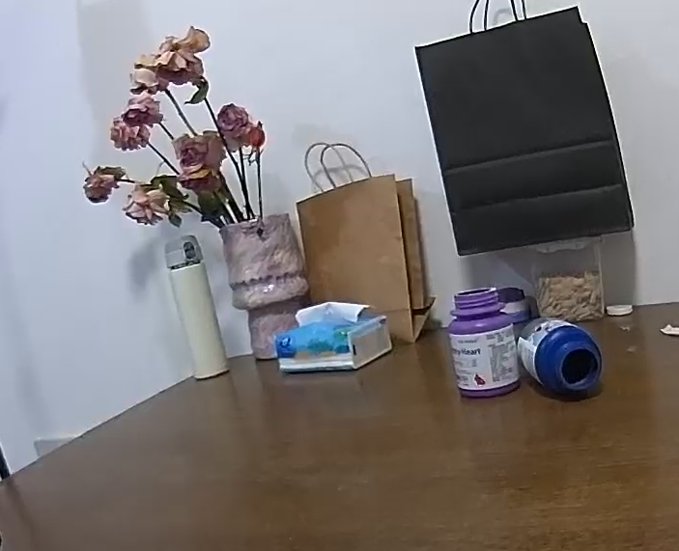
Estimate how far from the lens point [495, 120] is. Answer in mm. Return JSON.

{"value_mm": 793}

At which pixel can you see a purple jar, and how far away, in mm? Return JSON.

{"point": [484, 356], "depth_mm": 539}

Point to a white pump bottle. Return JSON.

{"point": null}

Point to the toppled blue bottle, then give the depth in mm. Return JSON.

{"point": [564, 356], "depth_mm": 471}

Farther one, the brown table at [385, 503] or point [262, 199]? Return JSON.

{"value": "point [262, 199]"}

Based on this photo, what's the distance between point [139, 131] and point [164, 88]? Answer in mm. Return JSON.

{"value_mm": 100}

